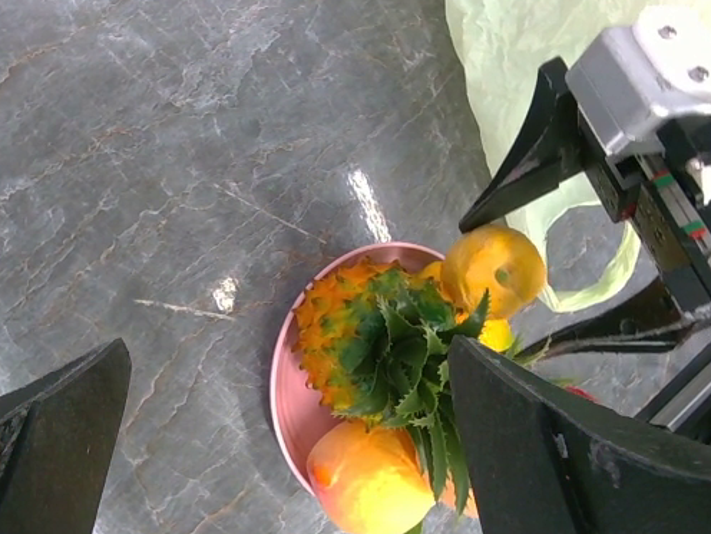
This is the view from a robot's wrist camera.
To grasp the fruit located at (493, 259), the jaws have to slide right.
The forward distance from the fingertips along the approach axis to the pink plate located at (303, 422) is four inches.
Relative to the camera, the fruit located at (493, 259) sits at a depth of thirteen inches.
